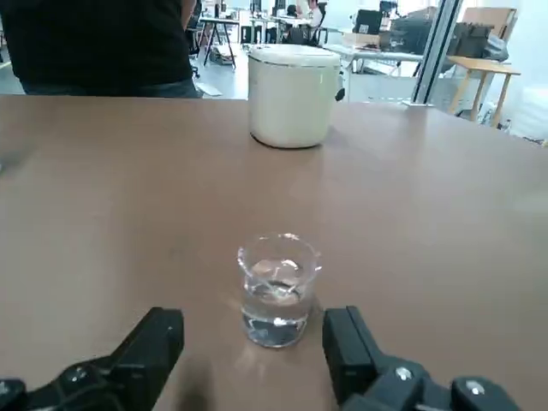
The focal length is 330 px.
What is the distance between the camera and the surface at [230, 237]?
30.9 cm

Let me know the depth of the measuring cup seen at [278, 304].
19.6 cm

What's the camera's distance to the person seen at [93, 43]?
65.2 cm

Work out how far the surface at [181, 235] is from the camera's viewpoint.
30.5 cm

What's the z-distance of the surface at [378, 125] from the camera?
67.9 cm

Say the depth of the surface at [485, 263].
30.6 cm

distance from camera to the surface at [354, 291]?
26.1 cm

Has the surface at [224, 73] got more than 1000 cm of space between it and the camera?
no

